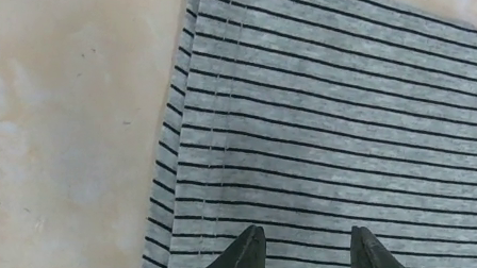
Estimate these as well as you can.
Exercise: find the lateral displacement from the fingertips to the heather grey underwear located at (376, 116). In millimetres, please. Answer: right by 27
How far must I push the gripper forward so the fingertips line up with the heather grey underwear located at (376, 116)? In millimetres, please. Answer: 53
